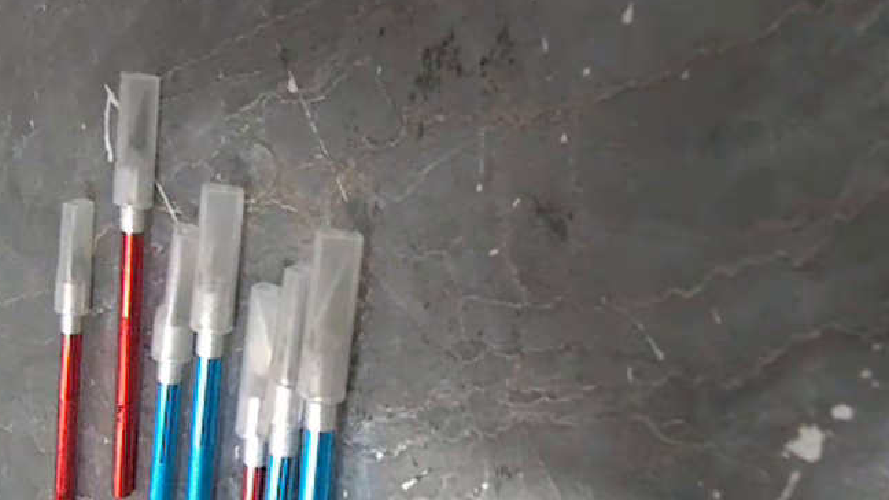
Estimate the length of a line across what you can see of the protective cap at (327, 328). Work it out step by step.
Real span ≈ 4.1 cm
Edges: (318, 406), (340, 230)
Span in the image = √((340 - 318)² + (406 - 230)²) = 177 px
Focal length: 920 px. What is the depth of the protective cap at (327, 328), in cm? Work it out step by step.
Depth = focal length · real span / span in the image = 920 · 4.1 / 177 = 21.3 cm
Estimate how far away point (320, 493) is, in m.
0.240
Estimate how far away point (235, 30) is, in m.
0.263
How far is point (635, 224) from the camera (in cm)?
17.0
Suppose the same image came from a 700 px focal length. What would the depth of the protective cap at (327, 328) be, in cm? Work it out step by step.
Depth = focal length · real span / span in the image = 700 · 4.1 / 177 = 16.2 cm
